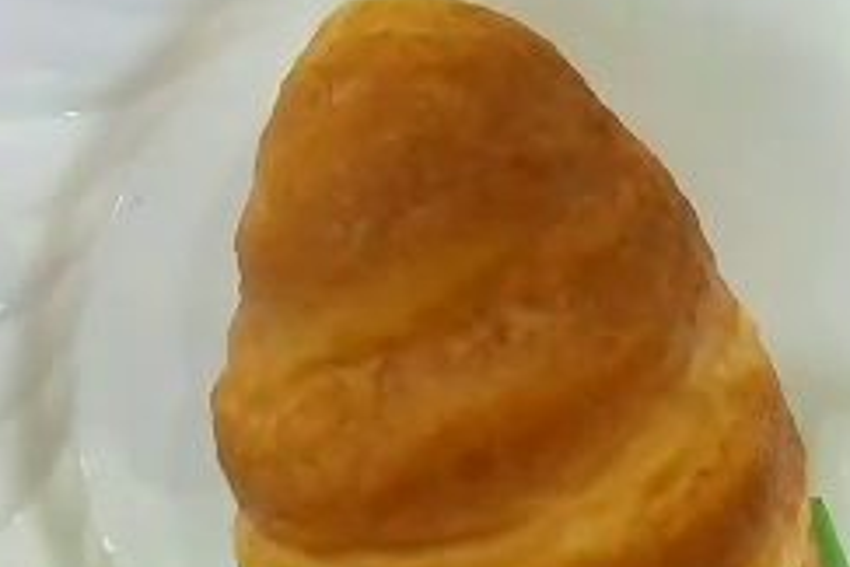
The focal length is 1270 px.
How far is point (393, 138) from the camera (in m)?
0.100
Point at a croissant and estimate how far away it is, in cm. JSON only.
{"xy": [519, 502], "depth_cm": 10.2}
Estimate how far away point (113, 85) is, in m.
0.114
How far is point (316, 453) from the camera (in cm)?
10.4
